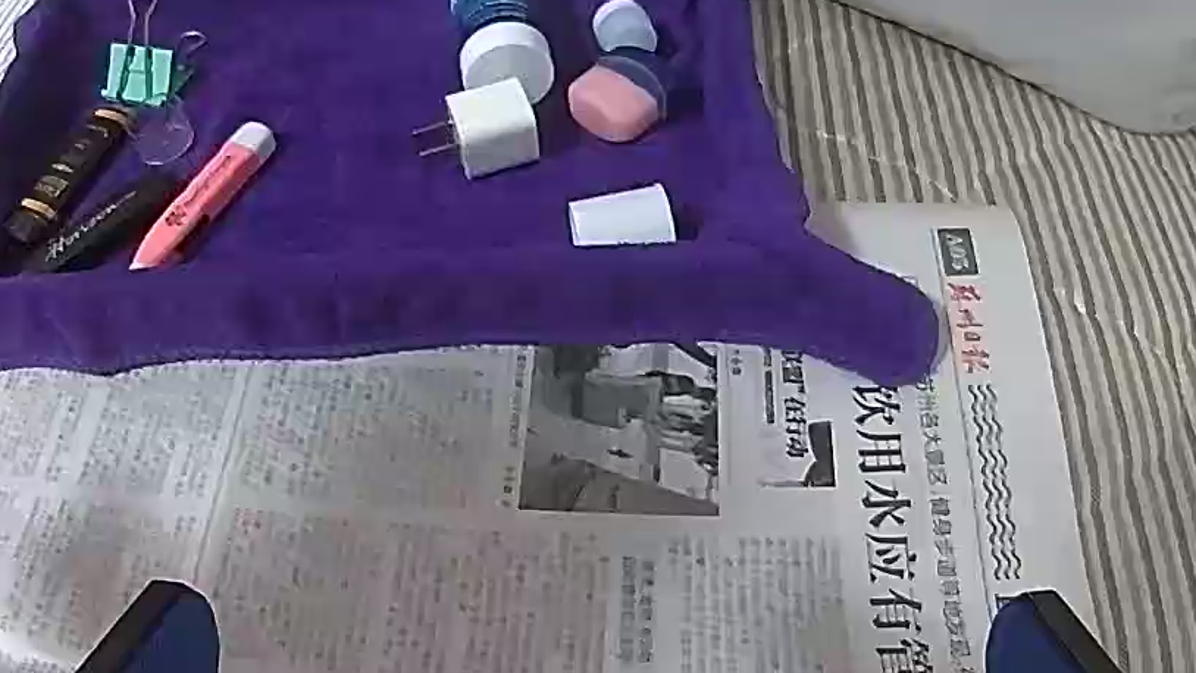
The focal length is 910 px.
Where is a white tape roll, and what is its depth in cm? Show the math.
Pixel: (625, 219)
Edges: (571, 232), (673, 212)
Size in the image = √((673 - 571)² + (232 - 212)²) = 104 px
Physical size ≈ 3.3 cm
Distance from the camera = focal length · physical size / size in the image = 910 · 3.3 / 104 = 28.9 cm
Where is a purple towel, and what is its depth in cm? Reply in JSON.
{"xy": [353, 275], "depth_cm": 27.3}
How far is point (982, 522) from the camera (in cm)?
25.9
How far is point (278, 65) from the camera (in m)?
0.380
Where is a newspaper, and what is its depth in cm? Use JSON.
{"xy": [559, 657], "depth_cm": 24.0}
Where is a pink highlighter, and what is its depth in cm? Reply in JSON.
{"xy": [206, 194], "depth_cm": 32.1}
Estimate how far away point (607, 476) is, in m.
0.274
